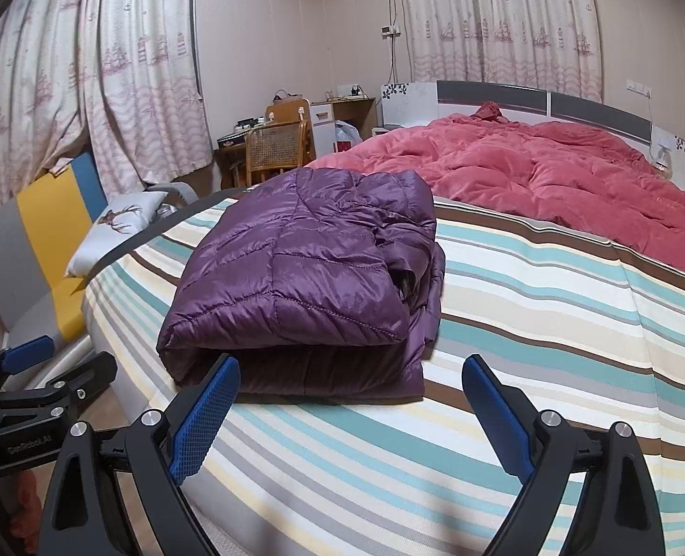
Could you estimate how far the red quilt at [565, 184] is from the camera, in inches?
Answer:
22.5 in
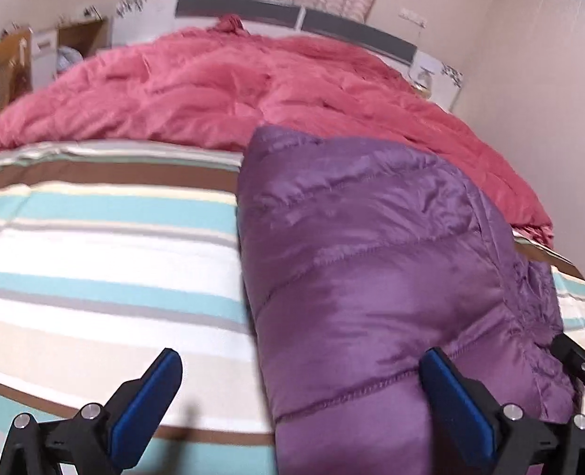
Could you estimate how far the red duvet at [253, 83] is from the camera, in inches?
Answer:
26.9 in
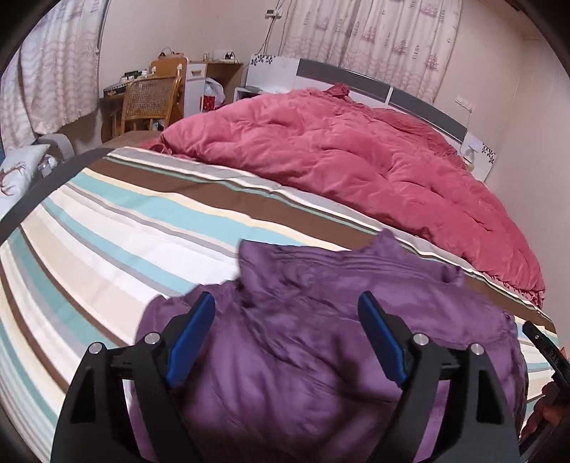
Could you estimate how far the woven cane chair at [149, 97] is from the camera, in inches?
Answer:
33.3 in
